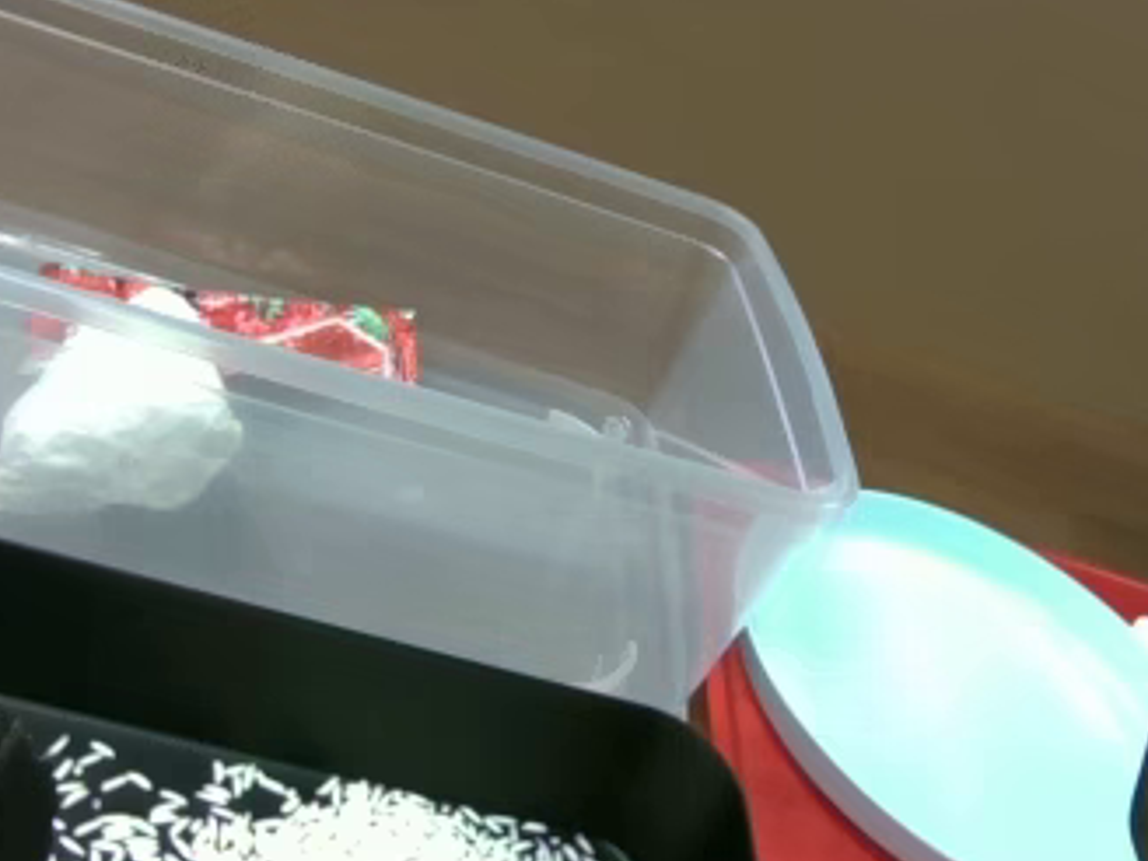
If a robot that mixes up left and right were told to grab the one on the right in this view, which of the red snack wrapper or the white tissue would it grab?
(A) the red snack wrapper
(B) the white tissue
(B) the white tissue
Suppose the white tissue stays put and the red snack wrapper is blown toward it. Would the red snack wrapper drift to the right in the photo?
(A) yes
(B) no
(B) no
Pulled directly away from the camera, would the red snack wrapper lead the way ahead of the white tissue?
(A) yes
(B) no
(A) yes
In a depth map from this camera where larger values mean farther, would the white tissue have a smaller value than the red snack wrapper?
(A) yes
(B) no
(A) yes
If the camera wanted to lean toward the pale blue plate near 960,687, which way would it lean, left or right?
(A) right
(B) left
(A) right
